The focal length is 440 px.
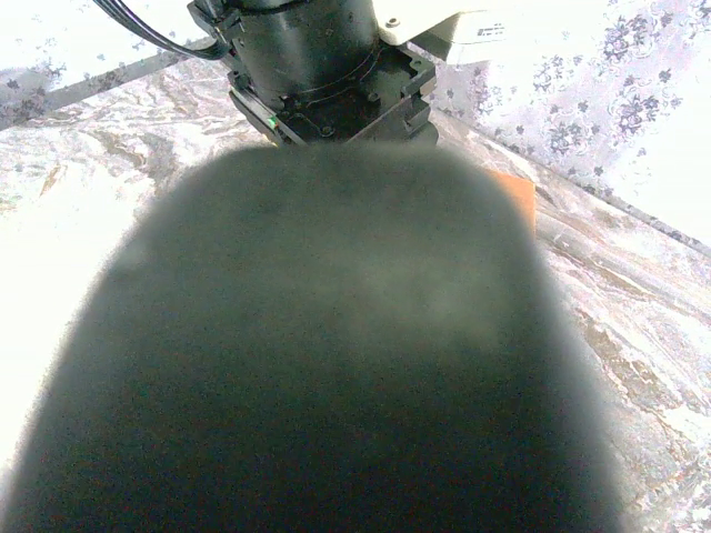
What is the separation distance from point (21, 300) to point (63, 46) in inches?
14.97

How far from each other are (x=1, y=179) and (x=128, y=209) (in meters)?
0.14

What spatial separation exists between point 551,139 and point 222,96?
0.45 meters

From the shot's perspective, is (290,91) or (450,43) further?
(450,43)

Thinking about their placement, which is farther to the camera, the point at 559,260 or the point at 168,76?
the point at 168,76

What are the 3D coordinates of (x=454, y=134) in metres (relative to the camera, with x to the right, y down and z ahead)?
(0.136, -0.183, 0.600)

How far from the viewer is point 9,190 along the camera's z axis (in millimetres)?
451

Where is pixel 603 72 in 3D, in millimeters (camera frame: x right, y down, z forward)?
(285, -224, 496)

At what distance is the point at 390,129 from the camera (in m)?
0.17

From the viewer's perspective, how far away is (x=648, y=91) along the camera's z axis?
0.48 meters

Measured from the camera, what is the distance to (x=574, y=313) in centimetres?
43.4

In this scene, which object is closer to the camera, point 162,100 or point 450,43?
point 450,43

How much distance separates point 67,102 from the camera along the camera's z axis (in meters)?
0.60

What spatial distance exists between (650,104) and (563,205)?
0.14 metres

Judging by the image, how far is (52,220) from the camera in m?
0.43

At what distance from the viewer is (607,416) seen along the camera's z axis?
37.1 cm

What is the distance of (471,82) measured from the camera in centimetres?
60.6

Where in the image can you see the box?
(517, 198)
